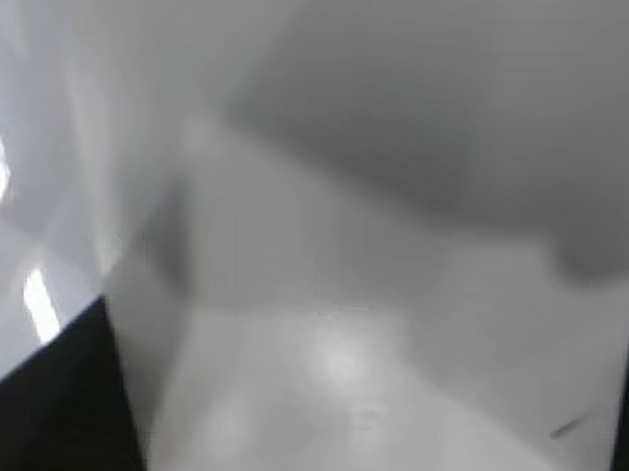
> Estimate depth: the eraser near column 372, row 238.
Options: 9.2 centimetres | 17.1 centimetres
9.2 centimetres
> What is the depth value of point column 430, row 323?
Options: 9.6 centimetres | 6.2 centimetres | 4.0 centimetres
9.6 centimetres
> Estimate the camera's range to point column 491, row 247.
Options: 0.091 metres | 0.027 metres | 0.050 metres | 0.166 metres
0.091 metres
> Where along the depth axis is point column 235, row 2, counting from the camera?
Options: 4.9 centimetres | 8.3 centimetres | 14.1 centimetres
8.3 centimetres
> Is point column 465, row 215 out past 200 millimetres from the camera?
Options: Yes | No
No
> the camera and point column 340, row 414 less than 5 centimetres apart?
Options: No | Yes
No
